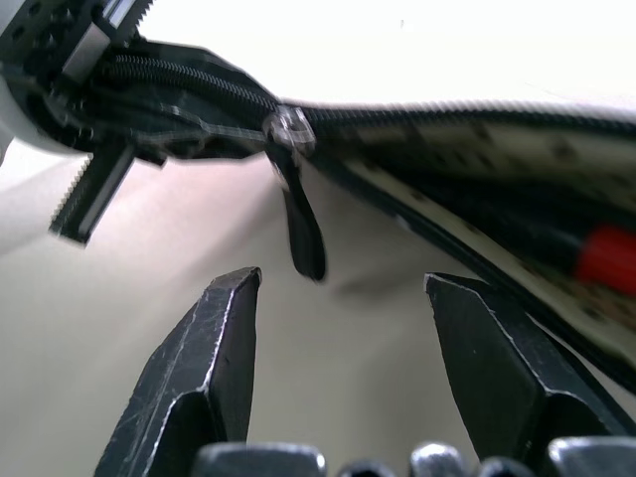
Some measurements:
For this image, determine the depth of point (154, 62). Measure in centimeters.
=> 12.9 centimetres.
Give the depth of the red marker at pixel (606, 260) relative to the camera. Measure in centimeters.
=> 8.4 centimetres.
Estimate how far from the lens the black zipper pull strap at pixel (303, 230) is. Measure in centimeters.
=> 12.6 centimetres.
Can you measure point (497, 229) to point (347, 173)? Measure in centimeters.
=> 4.1 centimetres.
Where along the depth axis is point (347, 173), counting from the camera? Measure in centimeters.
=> 10.7 centimetres.
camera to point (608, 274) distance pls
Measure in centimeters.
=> 8.3 centimetres.
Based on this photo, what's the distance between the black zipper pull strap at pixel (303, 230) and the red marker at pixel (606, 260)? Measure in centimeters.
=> 7.9 centimetres.
